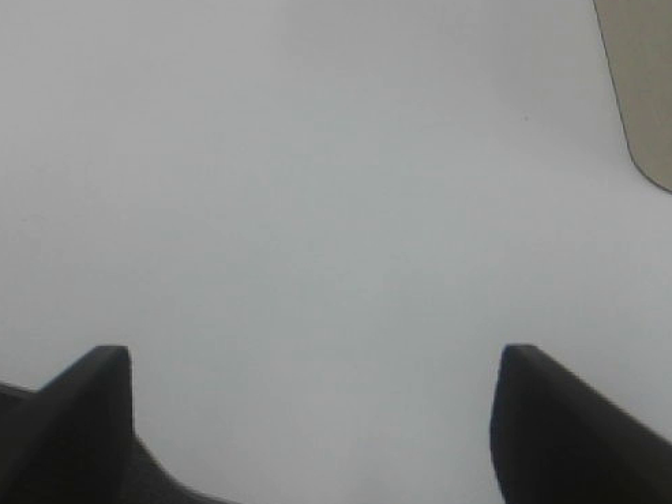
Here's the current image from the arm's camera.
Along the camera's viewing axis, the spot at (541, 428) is 4.1 inches out.
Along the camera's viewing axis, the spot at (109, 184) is 15.3 inches out.
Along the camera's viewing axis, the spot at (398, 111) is 17.3 inches out.
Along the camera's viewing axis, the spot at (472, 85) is 18.0 inches out.
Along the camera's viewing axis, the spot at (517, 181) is 16.5 inches out.
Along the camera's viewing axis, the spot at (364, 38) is 18.5 inches out.
